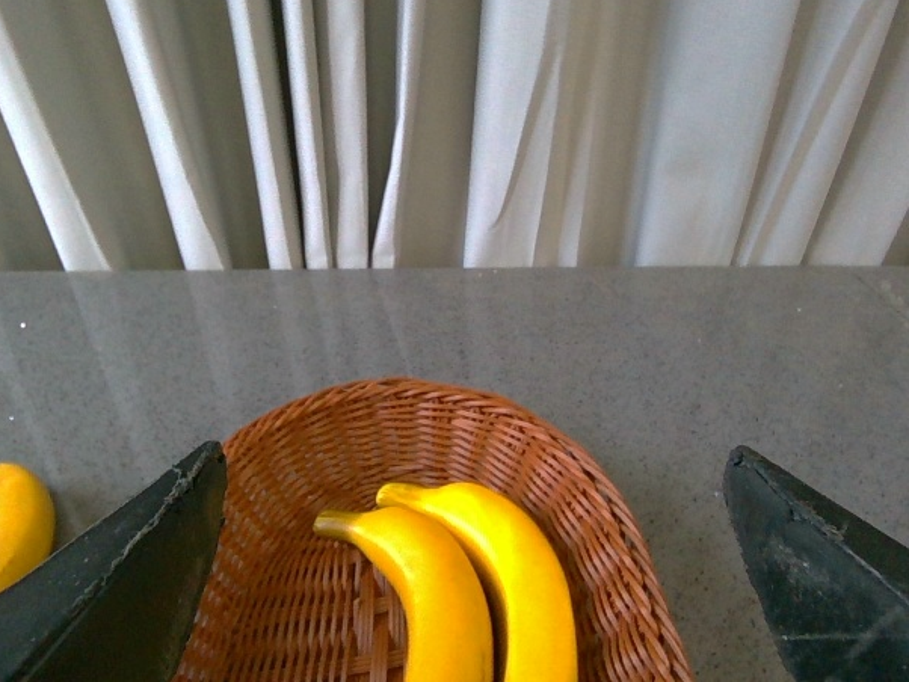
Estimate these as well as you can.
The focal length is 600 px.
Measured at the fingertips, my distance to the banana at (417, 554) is 204 millimeters.
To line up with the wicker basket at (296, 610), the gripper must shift left.
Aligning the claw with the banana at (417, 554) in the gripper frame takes 12 millimeters to the left and 167 millimeters down.
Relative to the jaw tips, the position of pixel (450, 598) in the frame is lower.
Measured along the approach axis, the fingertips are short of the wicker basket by 115 millimeters.
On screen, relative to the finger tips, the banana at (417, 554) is lower.
